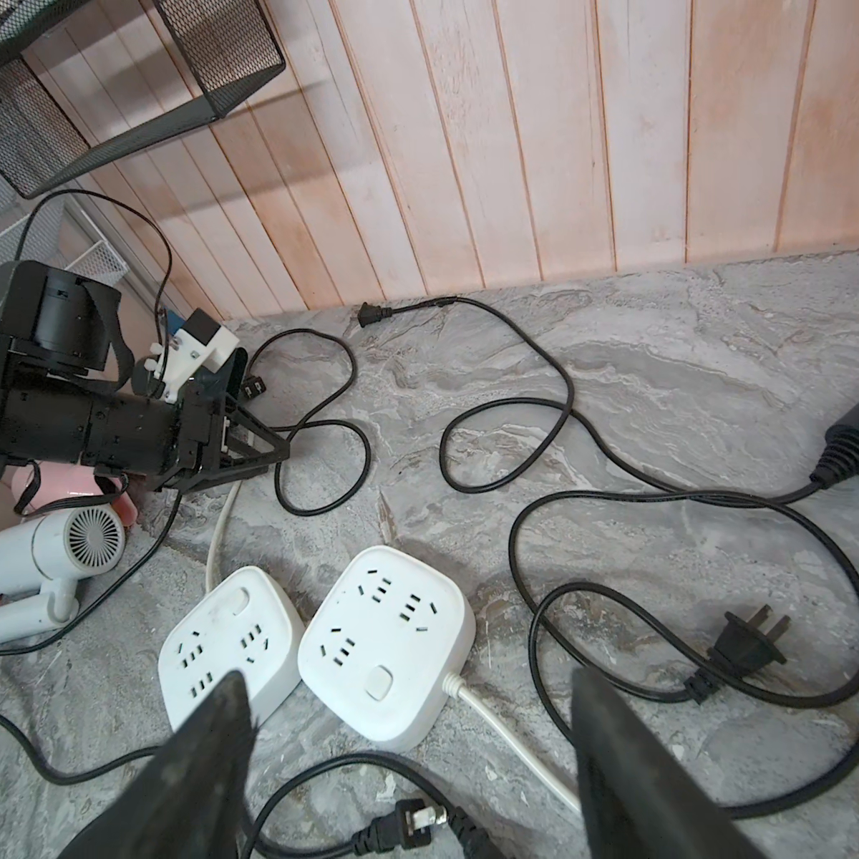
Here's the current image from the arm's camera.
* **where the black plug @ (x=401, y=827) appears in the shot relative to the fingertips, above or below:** Below.
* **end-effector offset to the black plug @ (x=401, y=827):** Left: 0.7 cm / down: 19.6 cm / forward: 7.2 cm.
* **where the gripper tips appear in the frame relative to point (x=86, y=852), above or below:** Above.
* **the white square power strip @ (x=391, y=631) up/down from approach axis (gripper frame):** Down: 15.7 cm.
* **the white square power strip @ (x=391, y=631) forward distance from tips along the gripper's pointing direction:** 15.5 cm.
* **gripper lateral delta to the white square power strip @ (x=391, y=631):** Left: 1.6 cm.
